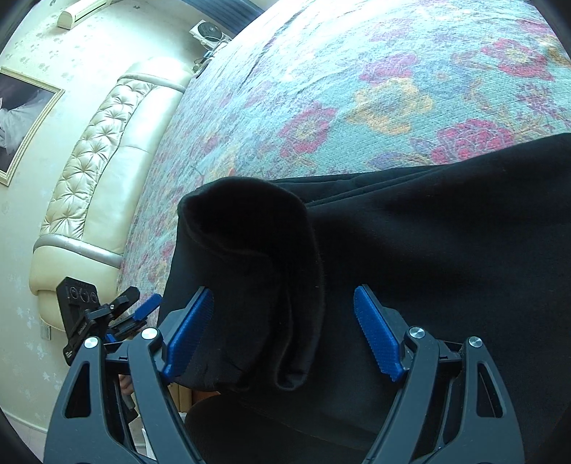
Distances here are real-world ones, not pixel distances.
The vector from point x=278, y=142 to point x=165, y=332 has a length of 0.239 m.
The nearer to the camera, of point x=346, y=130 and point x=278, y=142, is point x=346, y=130.
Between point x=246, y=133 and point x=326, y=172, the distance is 0.196 m.
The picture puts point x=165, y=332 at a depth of 0.073 m.
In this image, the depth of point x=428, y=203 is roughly 0.088 m.
